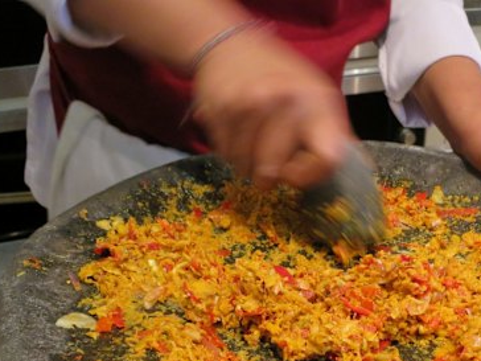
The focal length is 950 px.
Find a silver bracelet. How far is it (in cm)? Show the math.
Pixel: (222, 39)
Edges: (190, 65), (258, 19)
Apparent size = sqrt((258 - 190)^2 + (65 - 19)^2) = 82 px
Real size ≈ 6.0 cm
Depth = focal length * real size / apparent size = 950 * 6.0 / 82 = 69.5 cm
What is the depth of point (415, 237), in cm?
85.2
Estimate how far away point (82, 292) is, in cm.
75.7
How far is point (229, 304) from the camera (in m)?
0.732
